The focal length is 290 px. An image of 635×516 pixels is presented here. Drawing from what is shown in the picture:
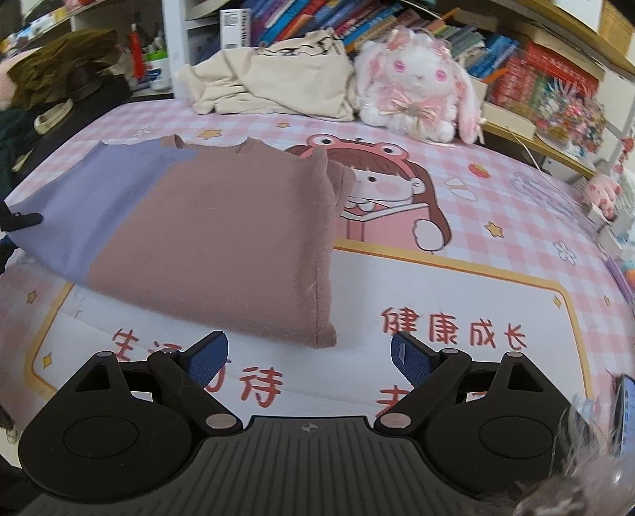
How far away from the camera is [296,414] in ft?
0.551

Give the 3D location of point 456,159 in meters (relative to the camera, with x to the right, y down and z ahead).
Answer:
(0.229, -0.161, 0.392)

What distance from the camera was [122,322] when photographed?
0.198 metres

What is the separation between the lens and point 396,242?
26.8 centimetres

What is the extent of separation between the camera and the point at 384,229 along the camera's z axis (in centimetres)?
27.7

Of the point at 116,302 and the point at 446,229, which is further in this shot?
the point at 446,229

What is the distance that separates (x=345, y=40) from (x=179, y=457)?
61.3 cm

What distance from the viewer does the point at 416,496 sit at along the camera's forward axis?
35 millimetres

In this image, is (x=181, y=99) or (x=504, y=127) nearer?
(x=504, y=127)

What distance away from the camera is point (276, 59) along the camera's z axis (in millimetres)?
433

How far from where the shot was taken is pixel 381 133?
1.378 feet

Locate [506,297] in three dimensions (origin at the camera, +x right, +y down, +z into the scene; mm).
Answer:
(187, 30, 232)

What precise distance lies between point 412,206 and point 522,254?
14.3cm

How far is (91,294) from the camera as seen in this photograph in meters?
0.211

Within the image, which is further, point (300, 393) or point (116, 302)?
point (116, 302)

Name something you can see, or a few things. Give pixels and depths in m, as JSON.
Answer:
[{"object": "pink checked play mat", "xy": [457, 286], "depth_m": 0.238}]

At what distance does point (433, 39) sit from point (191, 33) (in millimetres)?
466

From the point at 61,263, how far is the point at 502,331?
1.361 feet
